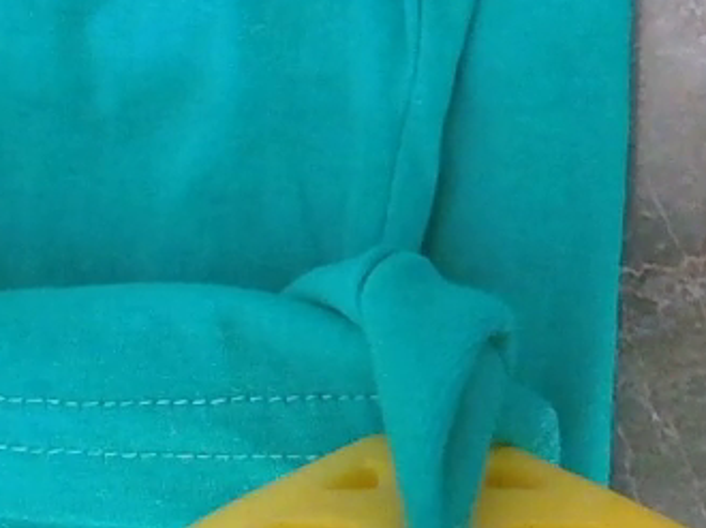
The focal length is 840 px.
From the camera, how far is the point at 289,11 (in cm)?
12.7

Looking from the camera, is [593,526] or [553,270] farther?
[553,270]

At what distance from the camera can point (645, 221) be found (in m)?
0.115

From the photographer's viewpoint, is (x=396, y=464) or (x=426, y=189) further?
(x=426, y=189)

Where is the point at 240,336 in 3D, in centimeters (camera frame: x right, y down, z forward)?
(-1.4, 0.9, 10.8)

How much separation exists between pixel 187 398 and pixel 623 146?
67 millimetres

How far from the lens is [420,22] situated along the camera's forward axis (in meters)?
0.114

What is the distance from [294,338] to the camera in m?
0.106

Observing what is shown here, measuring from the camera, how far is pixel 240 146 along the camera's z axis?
134 mm

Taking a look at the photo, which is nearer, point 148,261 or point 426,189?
point 426,189

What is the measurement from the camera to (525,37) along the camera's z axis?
11.1cm

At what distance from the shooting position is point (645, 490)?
4.80 inches

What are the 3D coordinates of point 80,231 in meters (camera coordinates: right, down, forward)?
(-0.047, -0.006, 0.150)

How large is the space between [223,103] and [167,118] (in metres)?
0.011

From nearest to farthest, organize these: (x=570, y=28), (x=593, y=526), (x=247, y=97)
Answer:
(x=593, y=526)
(x=570, y=28)
(x=247, y=97)

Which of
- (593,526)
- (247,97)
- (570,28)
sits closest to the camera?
(593,526)

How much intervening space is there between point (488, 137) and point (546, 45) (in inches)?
0.59

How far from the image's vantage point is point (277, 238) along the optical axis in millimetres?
135

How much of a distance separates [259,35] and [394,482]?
7.5 centimetres

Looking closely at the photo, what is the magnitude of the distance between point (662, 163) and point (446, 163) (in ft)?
0.100

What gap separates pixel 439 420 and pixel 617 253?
0.049 metres

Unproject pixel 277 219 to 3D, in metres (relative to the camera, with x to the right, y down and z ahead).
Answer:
(-0.012, -0.007, 0.134)

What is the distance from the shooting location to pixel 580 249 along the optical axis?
11.4 centimetres
